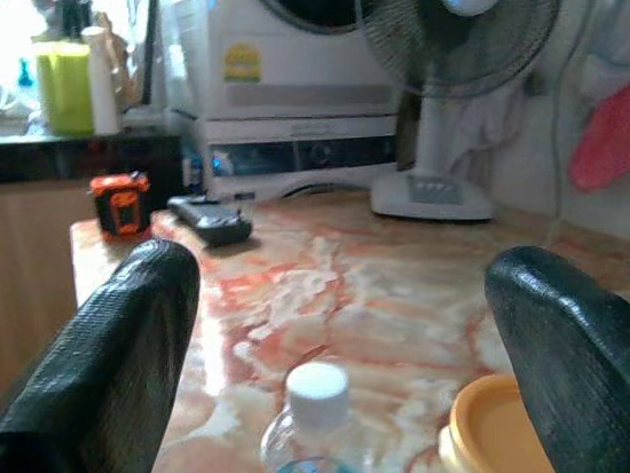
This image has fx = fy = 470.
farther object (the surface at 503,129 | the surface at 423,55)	surface at 503,129
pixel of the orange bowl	495,452
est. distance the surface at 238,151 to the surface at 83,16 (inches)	24.1
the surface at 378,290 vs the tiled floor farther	not in view
